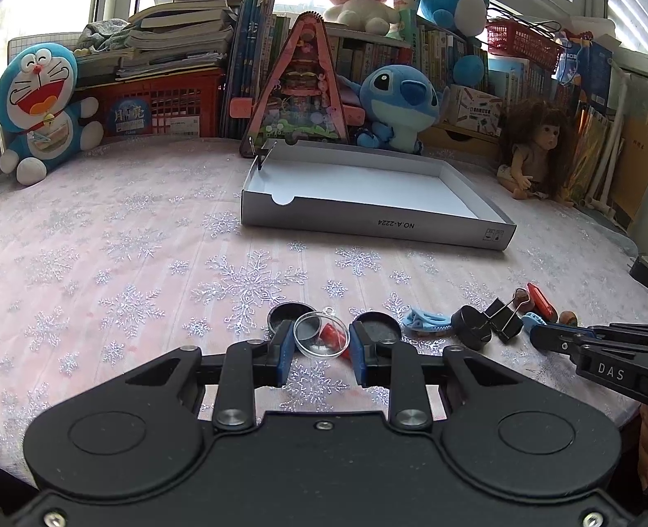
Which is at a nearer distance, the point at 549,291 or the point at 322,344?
the point at 322,344

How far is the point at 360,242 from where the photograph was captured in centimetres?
28.9

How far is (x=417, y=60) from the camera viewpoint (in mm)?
545

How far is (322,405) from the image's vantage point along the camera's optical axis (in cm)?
15.3

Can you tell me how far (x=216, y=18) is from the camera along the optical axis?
0.38 meters

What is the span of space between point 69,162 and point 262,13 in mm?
444

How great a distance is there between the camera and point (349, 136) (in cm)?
48.9

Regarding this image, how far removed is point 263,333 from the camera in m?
0.19

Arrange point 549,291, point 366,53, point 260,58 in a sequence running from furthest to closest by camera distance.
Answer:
point 366,53, point 260,58, point 549,291

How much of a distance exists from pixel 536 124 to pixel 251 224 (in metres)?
0.60

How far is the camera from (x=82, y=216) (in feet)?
0.86

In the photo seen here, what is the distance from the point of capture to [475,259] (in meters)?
0.30

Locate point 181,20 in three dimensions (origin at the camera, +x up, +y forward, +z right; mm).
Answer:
(420, 362, -249)

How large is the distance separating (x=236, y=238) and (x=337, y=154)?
0.889 ft

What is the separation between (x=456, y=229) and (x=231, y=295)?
0.23 m

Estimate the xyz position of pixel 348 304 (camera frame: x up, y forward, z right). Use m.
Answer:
(-0.030, 0.222, 0.018)

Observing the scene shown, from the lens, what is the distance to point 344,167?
0.47 m

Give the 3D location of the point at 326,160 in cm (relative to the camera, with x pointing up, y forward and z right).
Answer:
(16.4, 47.0, 0.5)

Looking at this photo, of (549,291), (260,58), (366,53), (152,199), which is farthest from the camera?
(366,53)

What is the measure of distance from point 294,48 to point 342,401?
1.494ft

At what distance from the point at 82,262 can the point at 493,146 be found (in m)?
0.77

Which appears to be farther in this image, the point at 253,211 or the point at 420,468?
the point at 253,211

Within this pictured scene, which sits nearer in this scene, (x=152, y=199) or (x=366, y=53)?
(x=152, y=199)
